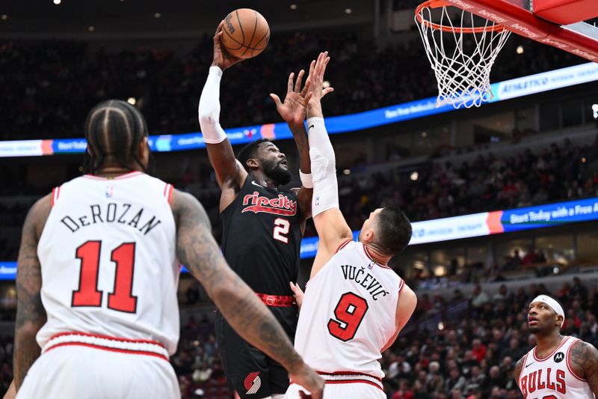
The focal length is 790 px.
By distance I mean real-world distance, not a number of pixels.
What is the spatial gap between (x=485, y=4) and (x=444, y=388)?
10297mm

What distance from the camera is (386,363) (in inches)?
707

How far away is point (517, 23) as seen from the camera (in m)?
6.80

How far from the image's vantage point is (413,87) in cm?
2688

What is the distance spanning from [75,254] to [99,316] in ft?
0.76

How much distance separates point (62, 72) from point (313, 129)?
98.4 feet

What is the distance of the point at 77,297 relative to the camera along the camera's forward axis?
265 cm

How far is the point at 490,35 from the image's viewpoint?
27.8ft

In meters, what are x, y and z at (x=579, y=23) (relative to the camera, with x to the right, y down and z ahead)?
(2.58, -1.62, 7.23)

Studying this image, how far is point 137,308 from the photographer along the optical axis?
8.75ft

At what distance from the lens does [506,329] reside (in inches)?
670

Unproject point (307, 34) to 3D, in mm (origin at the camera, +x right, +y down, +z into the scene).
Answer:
(355, -6831, 32500)

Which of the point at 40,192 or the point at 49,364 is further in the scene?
the point at 40,192

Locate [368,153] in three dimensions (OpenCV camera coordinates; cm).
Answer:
(264, -173, 2973)

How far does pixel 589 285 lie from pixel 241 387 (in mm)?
17587

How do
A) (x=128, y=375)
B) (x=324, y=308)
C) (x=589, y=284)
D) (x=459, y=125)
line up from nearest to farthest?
(x=128, y=375) → (x=324, y=308) → (x=589, y=284) → (x=459, y=125)

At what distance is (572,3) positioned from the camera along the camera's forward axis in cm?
664

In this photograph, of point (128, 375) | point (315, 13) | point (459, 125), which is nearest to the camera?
point (128, 375)

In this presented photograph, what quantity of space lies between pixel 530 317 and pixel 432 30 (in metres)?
3.31

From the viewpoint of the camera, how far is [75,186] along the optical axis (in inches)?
112

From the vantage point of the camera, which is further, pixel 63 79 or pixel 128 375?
pixel 63 79

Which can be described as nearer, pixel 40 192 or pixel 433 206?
pixel 433 206

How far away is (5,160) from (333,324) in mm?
29678
